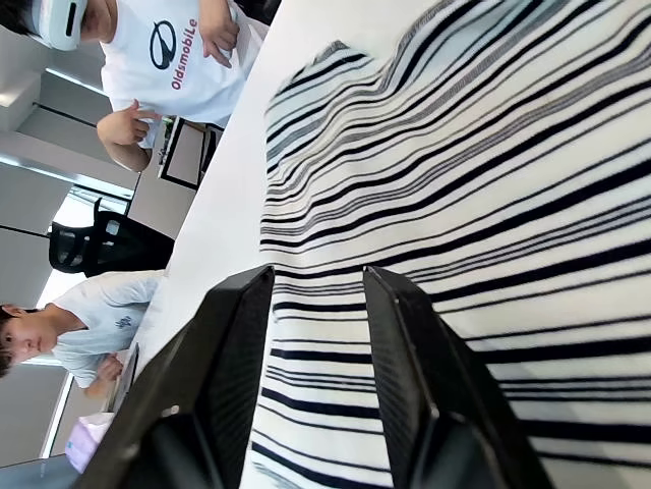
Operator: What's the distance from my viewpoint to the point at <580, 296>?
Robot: Maybe 3.4 inches.
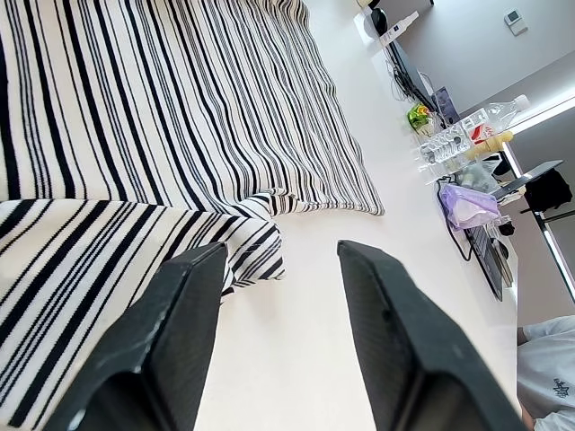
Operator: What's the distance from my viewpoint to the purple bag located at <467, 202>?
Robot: Maybe 24.3 inches.
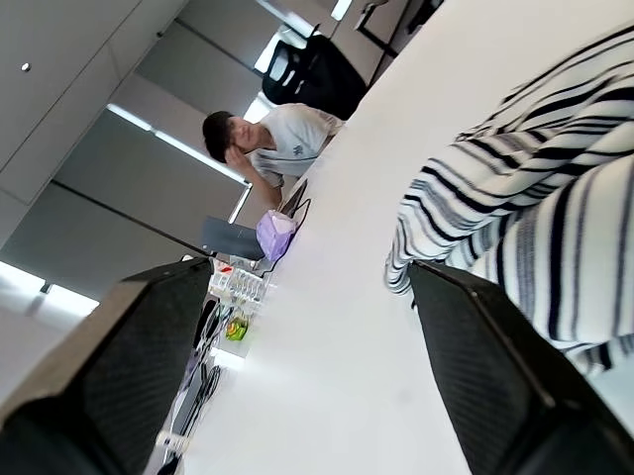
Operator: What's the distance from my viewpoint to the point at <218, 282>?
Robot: Maybe 29.1 inches.
